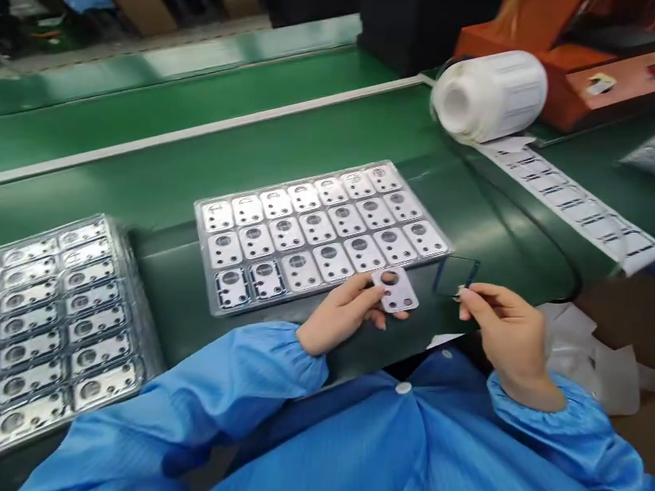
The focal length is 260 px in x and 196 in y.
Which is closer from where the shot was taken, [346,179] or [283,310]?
[283,310]

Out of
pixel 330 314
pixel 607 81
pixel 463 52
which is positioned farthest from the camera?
pixel 463 52

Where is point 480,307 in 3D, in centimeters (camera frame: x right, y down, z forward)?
(15.6, 8.3, 25.3)

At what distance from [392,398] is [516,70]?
594 millimetres

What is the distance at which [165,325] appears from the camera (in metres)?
0.36

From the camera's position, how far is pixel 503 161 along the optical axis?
1.349 ft

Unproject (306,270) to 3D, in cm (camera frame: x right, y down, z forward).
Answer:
(-2.5, 4.2, 34.7)

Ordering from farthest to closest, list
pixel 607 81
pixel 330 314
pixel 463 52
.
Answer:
pixel 463 52 → pixel 607 81 → pixel 330 314

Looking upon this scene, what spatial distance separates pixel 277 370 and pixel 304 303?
0.398 feet

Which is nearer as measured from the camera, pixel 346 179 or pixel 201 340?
pixel 201 340

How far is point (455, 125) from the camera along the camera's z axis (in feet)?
1.41

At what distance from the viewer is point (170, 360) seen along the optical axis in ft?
1.12

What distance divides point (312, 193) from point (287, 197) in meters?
0.04

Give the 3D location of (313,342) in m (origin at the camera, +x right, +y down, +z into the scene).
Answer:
(-0.012, 0.124, 0.262)

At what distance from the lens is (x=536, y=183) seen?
1.268ft

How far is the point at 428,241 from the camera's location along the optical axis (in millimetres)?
340

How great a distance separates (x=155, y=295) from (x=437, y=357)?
43.5 cm

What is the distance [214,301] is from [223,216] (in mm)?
160

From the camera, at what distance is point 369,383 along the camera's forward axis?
339mm

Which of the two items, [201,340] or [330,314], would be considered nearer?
[330,314]

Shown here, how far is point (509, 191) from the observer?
1.272 ft

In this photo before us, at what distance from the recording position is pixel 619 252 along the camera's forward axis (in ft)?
1.06

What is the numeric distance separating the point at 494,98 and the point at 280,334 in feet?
1.65
